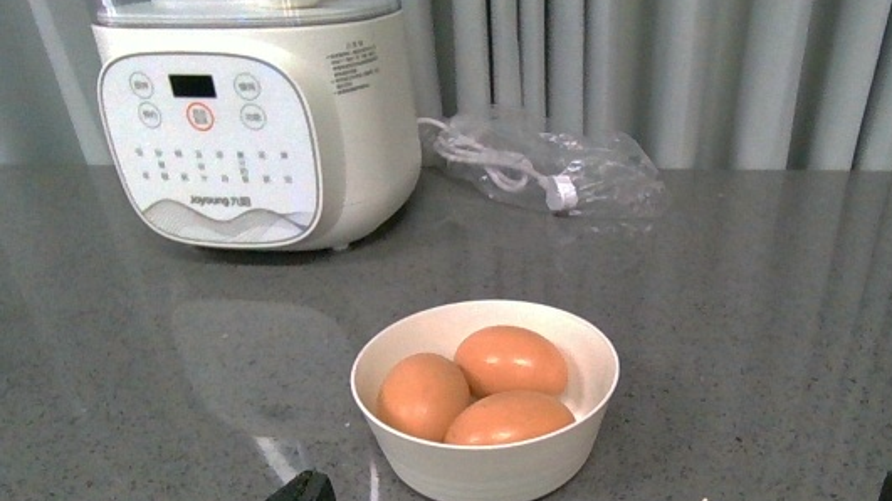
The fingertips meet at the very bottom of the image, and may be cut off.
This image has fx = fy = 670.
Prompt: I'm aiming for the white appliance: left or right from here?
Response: left

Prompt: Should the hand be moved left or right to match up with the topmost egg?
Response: left

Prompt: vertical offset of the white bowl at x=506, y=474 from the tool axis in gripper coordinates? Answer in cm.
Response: 10.9 cm down

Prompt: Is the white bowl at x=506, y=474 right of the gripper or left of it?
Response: left

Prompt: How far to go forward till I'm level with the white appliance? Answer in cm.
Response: 37.5 cm

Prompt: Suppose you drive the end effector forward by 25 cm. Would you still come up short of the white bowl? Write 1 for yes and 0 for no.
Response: 0

